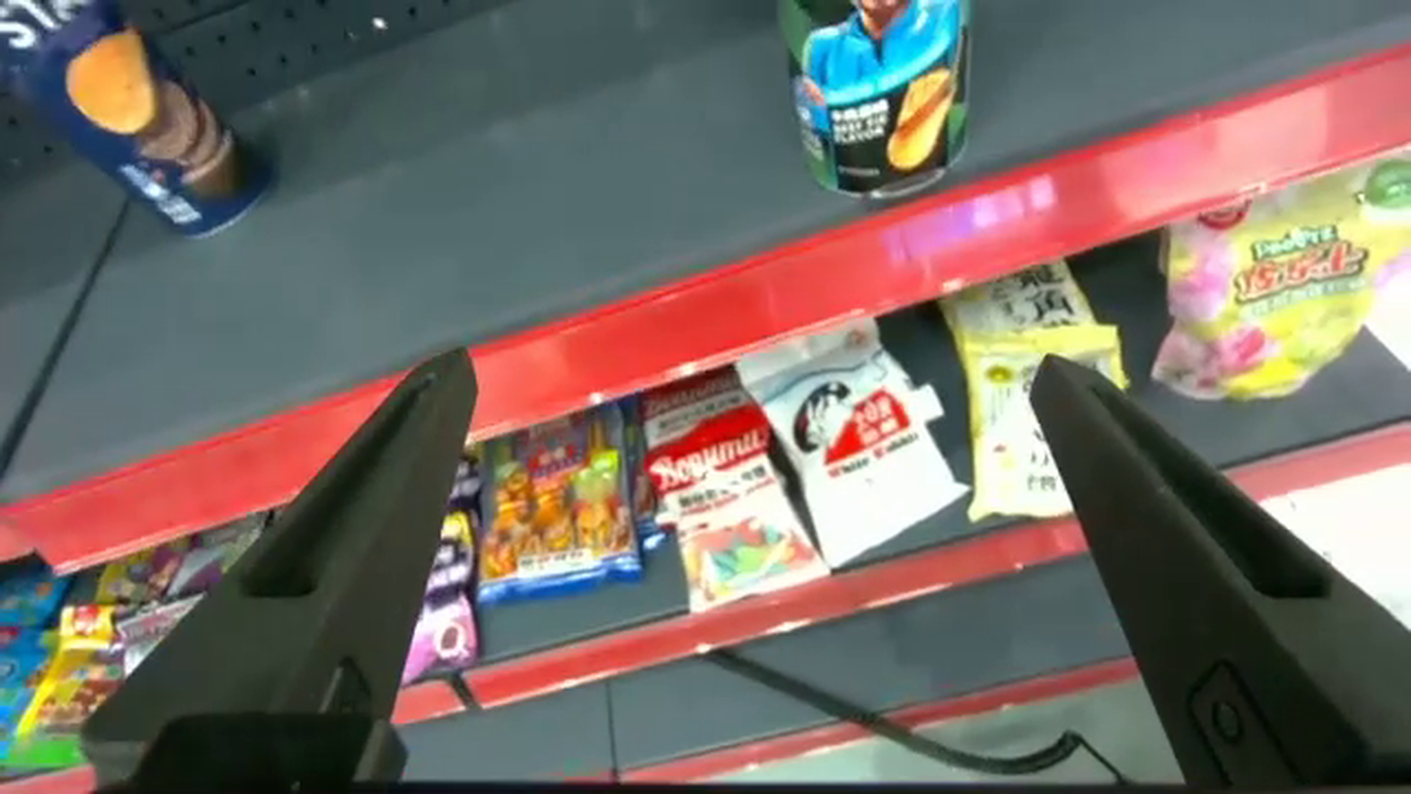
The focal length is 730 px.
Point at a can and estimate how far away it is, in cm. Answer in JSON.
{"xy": [878, 51], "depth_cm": 23.5}
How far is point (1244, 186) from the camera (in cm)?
28.0
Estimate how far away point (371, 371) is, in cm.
30.4
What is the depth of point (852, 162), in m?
0.274
